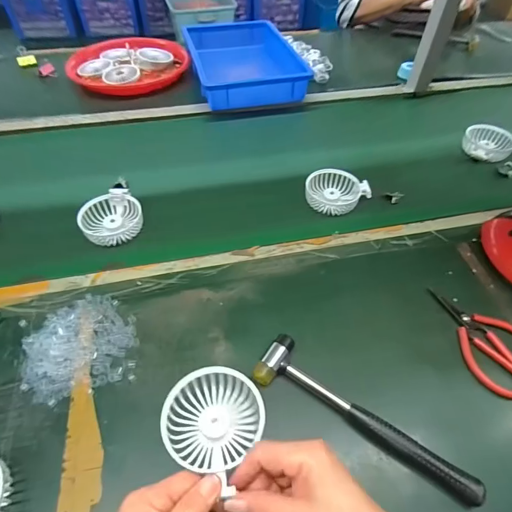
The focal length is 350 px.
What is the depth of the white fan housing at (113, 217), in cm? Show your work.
Edges: (76, 218), (143, 218)
Actual size across the view ~ 10.5 cm
Size in pixels = 143 - 76 = 67 px
Distance from the camera = focal length * actual size / size in pixels = 350 * 10.5 / 67 = 54.9 cm
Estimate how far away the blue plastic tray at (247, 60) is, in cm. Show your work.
Edges: (194, 68), (310, 68)
Actual size across the view ~ 29.2 cm
Size in pixels = 310 - 194 = 116 px
Distance from the camera = focal length * actual size / size in pixels = 350 * 29.2 / 116 = 88.1 cm
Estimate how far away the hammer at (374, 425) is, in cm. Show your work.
Edges: (266, 349), (472, 507)
Actual size across the view ~ 27.7 cm
Size in pixels = sqrt((472 - 266)**2 + (507 - 349)**2) = 260 px
Distance from the camera = focal length * actual size / size in pixels = 350 * 27.7 / 260 = 37.3 cm
